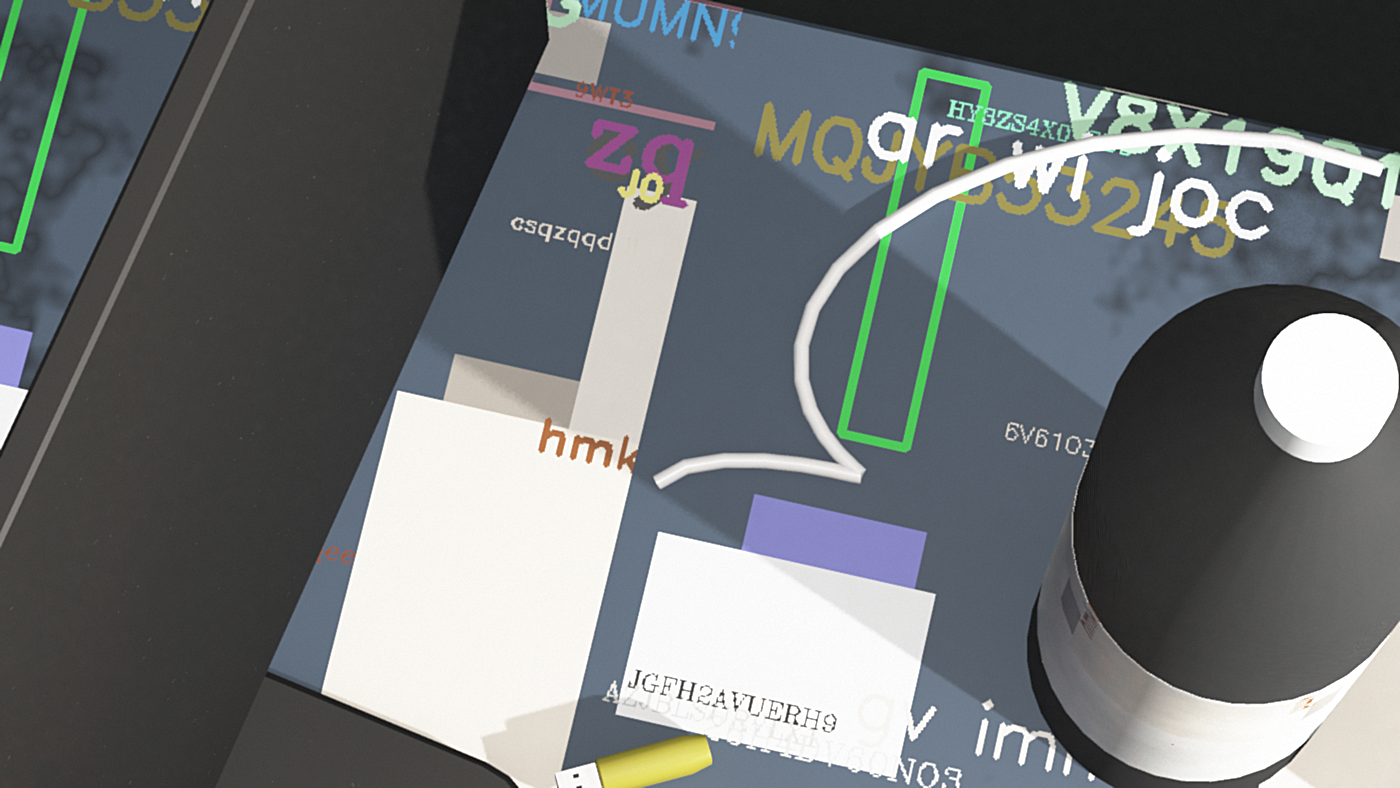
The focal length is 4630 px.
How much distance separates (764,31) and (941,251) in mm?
85

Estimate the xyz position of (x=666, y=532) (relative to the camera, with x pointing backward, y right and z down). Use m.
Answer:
(-1.330, -0.010, 0.040)

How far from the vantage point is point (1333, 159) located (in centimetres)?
135.5

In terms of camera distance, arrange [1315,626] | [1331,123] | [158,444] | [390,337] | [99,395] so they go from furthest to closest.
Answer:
[1331,123]
[390,337]
[1315,626]
[158,444]
[99,395]

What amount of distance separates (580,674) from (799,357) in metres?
0.112

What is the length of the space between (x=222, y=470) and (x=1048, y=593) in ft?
0.910

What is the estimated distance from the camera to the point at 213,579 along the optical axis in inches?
43.47

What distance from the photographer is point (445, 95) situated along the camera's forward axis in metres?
1.152

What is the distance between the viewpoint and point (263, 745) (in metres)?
1.304

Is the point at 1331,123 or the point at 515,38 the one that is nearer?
the point at 515,38

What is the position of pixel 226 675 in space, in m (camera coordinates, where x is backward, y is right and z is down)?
(-1.175, -0.120, 0.071)

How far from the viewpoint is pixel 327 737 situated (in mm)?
1305

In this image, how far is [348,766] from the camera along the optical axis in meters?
1.303

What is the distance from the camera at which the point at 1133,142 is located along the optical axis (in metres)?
1.356

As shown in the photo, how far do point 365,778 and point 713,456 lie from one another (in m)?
0.136

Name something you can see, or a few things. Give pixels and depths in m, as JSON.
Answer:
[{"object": "bottle", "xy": [1226, 543], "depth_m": 1.067}]

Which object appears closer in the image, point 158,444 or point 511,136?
point 158,444

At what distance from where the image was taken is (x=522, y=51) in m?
1.241
